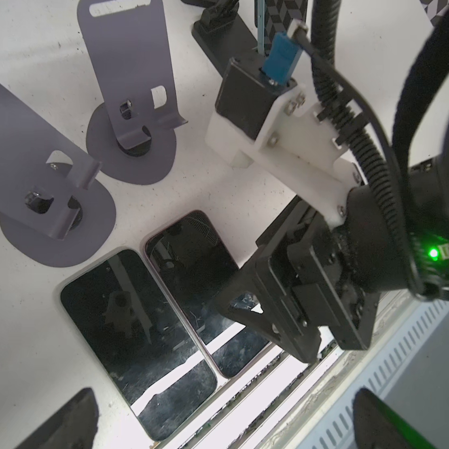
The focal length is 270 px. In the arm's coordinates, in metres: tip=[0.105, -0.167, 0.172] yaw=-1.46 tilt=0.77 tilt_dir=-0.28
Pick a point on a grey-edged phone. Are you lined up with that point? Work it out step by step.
Grey-edged phone: at (137, 340)
Going straight down, the gripper lands at: (151, 345)
Error right in the picture ≈ -0.013 m
Error up in the picture ≈ 0.004 m
Picture right, in the arm's axes = (cos(yaw), sin(yaw)) = (cos(-1.46), sin(-1.46)) = (0.111, -0.994)
Picture up, in the arm's axes = (-sin(yaw), cos(yaw)) = (0.994, 0.111)
Move = error right × picture right + error up × picture up = -0.013 × (0.111, -0.994) + 0.004 × (0.994, 0.111) = (0.003, 0.013) m
Target = tip + move = (0.105, -0.167) + (0.003, 0.013) = (0.108, -0.154) m
Distance to move = √(0.003² + 0.013²) = 0.013 m
Lined up (within 0.02 m)? 0.013 < 0.02, so yes
